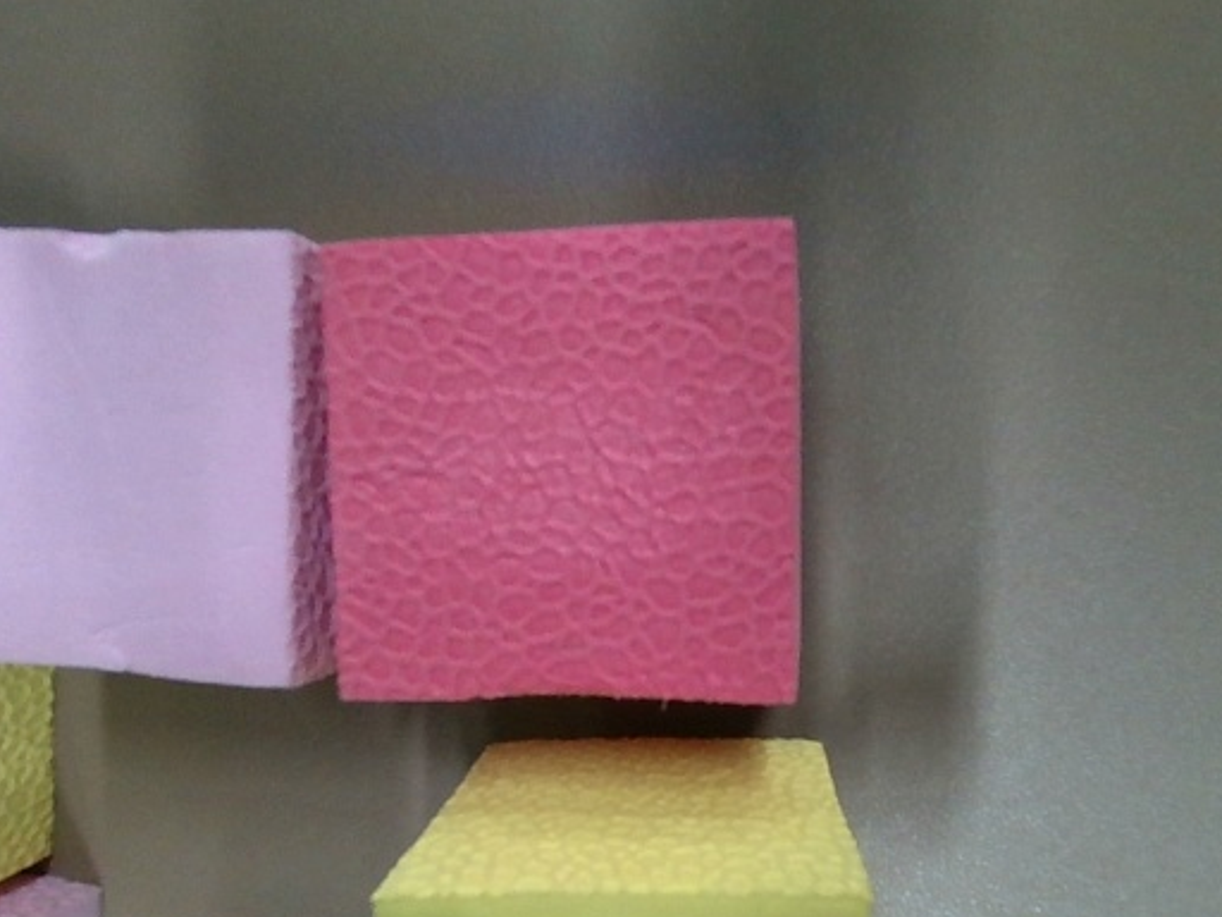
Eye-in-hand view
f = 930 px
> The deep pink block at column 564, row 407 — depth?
12 centimeters.
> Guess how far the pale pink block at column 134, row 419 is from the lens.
12 centimeters.
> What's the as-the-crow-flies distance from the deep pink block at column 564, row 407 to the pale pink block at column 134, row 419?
6 centimeters.
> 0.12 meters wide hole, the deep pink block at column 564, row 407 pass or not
Yep.
